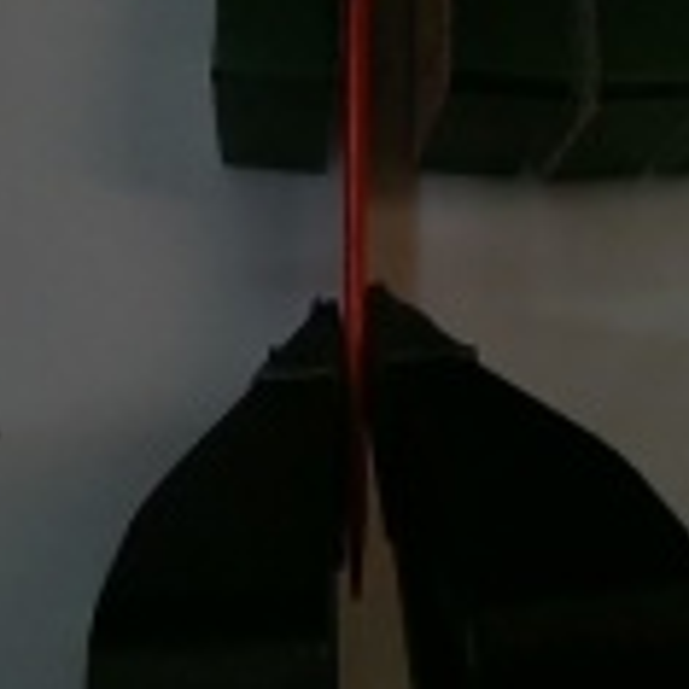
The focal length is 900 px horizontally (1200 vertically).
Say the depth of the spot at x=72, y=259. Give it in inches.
6.7 inches

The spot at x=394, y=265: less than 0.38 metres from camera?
Yes

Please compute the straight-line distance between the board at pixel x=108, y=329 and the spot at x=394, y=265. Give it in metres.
0.054 metres

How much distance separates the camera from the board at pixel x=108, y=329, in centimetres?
16.8 centimetres

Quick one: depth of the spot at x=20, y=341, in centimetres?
16.7 centimetres

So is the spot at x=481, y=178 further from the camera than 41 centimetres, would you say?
No

